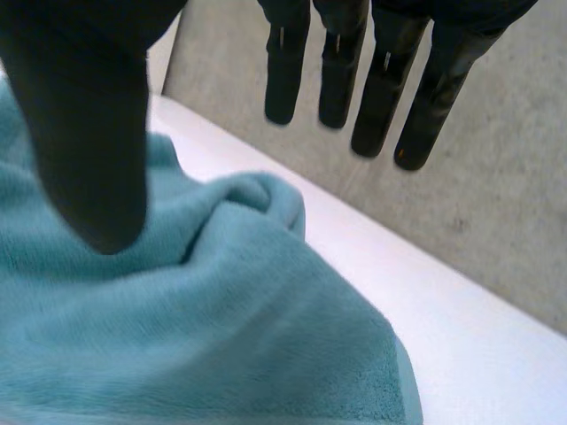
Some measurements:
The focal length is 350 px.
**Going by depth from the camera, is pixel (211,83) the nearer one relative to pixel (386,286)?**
No

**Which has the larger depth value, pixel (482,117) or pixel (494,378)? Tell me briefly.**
It would be pixel (482,117).

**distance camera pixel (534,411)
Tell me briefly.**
Maybe 38.7 cm.

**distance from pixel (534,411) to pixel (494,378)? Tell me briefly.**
They're about 4.5 cm apart.

